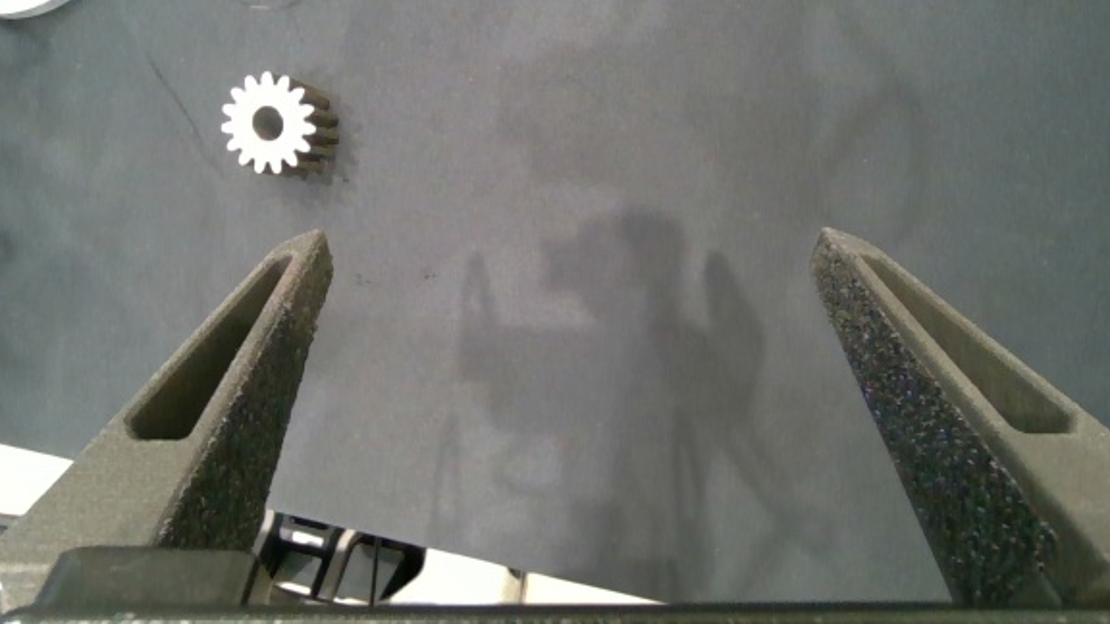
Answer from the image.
Not the length, the width: how wide is the gear at (280, 126)?
Answer:
Approximately 45 mm.
distance from camera to the gear at (280, 126)?
Answer:
I'd estimate 272 mm.
